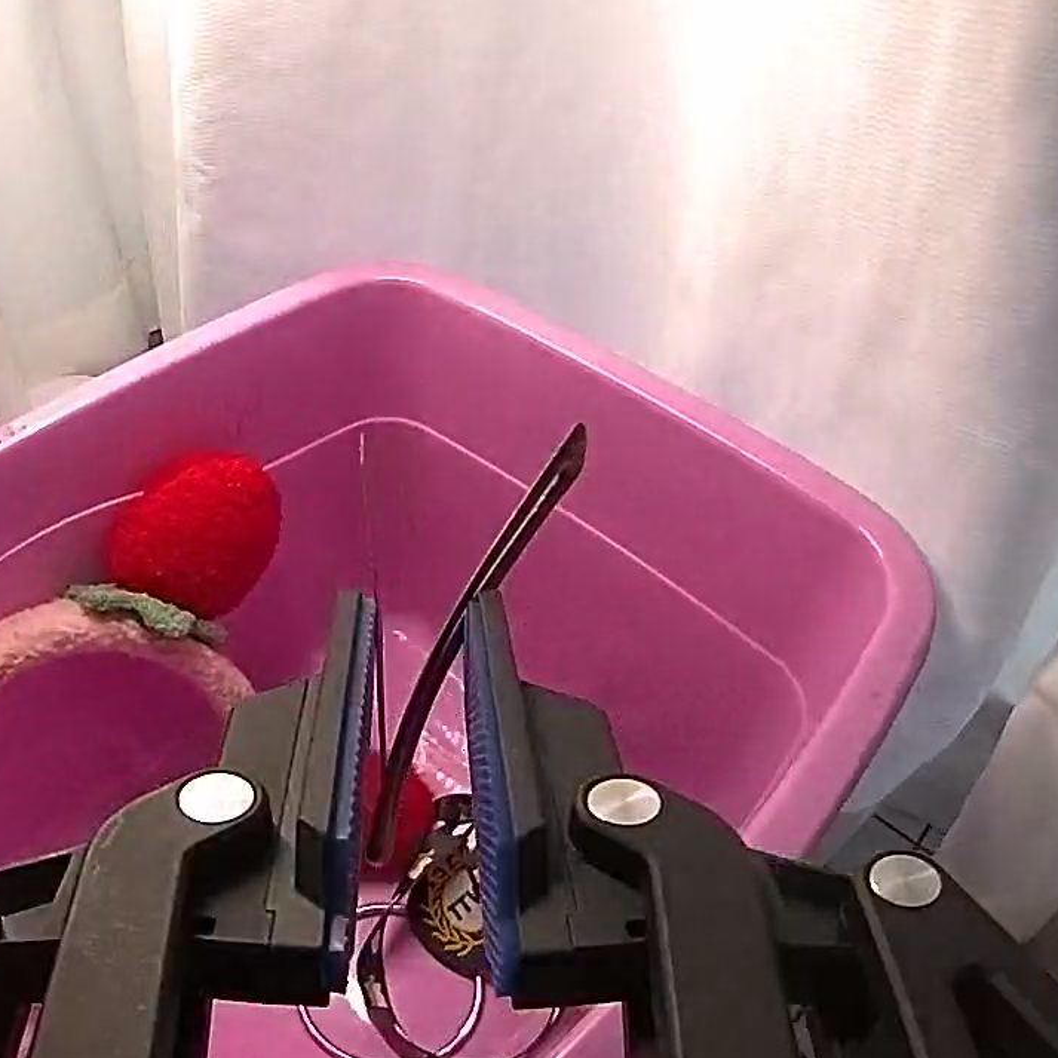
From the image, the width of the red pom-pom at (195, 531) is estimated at 5.6 centimetres.
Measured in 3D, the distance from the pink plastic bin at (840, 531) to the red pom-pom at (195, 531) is 20.7 centimetres.
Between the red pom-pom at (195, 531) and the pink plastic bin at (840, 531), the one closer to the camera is the pink plastic bin.
